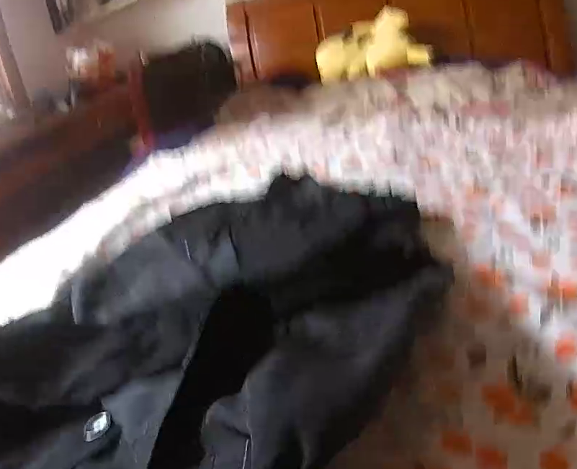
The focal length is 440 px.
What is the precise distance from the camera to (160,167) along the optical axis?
1.241m

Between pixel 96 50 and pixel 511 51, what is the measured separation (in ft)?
6.244

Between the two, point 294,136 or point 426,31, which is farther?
point 426,31

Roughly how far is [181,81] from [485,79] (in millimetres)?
1115

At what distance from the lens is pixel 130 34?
7.382ft

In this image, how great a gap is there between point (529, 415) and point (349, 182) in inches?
21.35

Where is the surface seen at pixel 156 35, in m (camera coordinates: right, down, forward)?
(-0.703, -1.145, 2.225)

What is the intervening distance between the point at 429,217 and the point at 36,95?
217.2 centimetres

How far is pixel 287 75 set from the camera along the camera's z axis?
1.899 m

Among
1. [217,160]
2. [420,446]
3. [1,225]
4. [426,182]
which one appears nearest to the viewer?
[420,446]

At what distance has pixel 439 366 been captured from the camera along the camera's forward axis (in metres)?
0.315

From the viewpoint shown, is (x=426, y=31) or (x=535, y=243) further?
(x=426, y=31)

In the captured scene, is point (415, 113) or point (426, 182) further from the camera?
point (415, 113)

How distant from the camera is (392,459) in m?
0.239

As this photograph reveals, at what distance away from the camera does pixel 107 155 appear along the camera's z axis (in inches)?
73.67

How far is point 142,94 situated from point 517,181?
4.016 feet

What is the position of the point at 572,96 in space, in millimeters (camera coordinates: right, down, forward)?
(898, -506, 1178)

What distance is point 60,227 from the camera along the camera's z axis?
96.2 cm

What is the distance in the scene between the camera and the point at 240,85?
207.9 centimetres

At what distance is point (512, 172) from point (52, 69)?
90.42 inches

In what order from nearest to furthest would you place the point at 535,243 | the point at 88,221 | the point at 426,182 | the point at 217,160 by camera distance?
the point at 535,243, the point at 426,182, the point at 88,221, the point at 217,160

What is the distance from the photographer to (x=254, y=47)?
2.014m

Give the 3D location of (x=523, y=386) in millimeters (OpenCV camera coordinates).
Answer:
(173, 101, 276)
